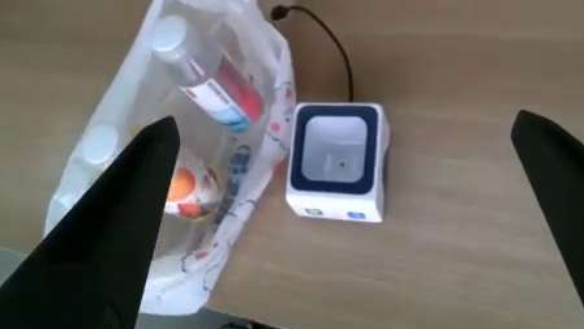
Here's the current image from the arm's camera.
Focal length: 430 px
Determine the physical width of the bottle located at (202,71).
[1] 85 millimeters [2] 33 millimeters [3] 53 millimeters
Answer: 3
What's the depth to the bottle located at (202,71)?
[1] 392 millimeters [2] 819 millimeters
Answer: 1
